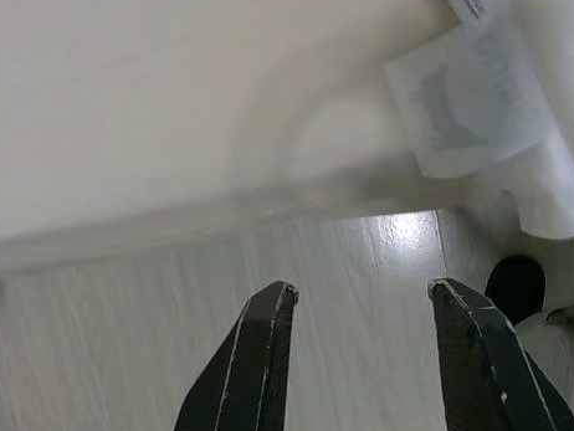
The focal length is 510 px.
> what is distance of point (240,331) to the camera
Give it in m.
0.086 metres
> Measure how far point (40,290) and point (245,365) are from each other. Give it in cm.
91.0 centimetres
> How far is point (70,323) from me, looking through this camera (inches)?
34.4 inches
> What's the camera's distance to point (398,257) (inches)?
27.9 inches
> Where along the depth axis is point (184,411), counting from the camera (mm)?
71 millimetres
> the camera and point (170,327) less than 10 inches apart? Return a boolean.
false
